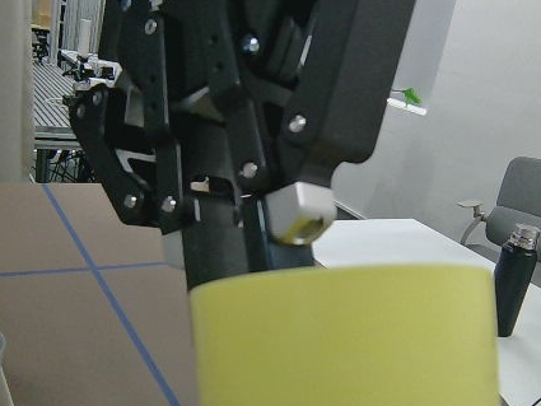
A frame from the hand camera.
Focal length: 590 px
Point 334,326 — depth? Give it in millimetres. That's 106 mm.
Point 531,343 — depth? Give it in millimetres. That's 1157 mm.
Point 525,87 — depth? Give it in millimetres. That's 2824 mm.
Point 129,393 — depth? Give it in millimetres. That's 653 mm.
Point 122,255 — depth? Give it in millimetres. That's 980 mm.
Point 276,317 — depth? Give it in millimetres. That's 109 mm.
